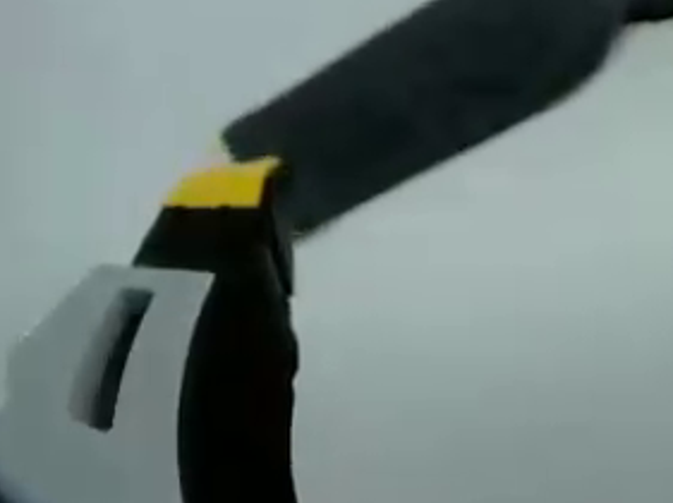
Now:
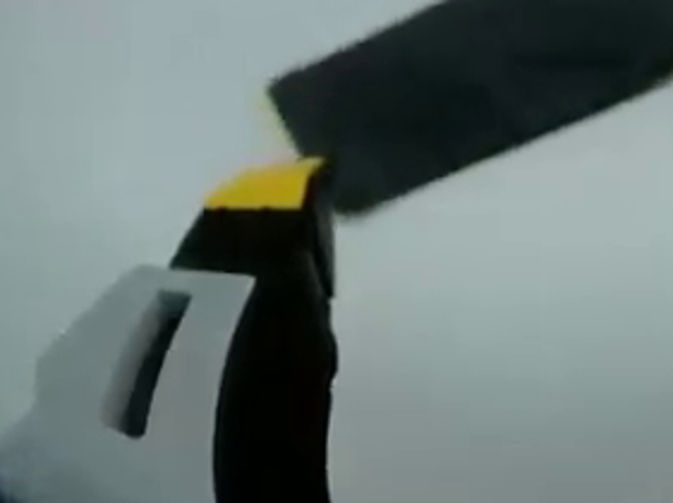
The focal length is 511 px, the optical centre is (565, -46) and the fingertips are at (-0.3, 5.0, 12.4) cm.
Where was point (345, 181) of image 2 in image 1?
[298, 207]
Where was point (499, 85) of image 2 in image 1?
[419, 114]
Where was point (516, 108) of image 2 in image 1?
[433, 135]
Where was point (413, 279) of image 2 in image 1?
[357, 291]
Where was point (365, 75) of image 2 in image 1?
[318, 114]
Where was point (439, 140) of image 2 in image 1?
[372, 169]
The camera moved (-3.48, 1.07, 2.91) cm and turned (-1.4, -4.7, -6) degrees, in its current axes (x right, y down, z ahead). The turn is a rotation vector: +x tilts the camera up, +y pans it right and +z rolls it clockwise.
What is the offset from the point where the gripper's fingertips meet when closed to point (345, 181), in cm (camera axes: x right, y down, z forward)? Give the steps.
Same point in image 1: (298, 207)
Lens distortion: too large to triangulate
Depth by eye ≈ 18.9 cm
Right of the camera ≈ -9.4 cm
Down from the camera ≈ 9.7 cm
From the fingertips = (right, down, depth) − fingertips = (-9.4, 9.7, 18.9) − (-0.3, 5.0, 12.4) = (-9.1, 4.7, 6.5) cm
Is that point where the fingertips would close? no
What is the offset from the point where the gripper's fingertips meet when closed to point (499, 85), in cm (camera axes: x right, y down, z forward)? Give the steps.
Same point in image 1: (419, 114)
Lens distortion: too large to triangulate
Depth by eye ≈ 23.7 cm
Right of the camera = (x − centre x) × depth ÷ focal length = (499 − 565) × 23.7 ÷ 511 = -3.1 cm
Down from the camera = (y − centre y) × depth ÷ focal length = (85 − (-46)) × 23.7 ÷ 511 = 6.1 cm
From the fingertips = (right, down, depth) − fingertips = (-3.1, 6.1, 23.7) − (-0.3, 5.0, 12.4) = (-2.8, 1.1, 11.3) cm
Is that point where the fingertips would close? no
